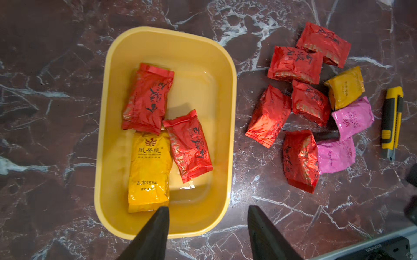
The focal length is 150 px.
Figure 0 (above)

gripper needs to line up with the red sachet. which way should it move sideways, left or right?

left

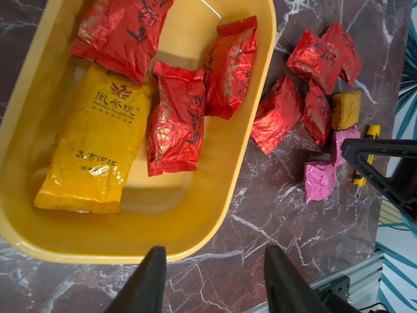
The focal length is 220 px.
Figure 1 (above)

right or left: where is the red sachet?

left

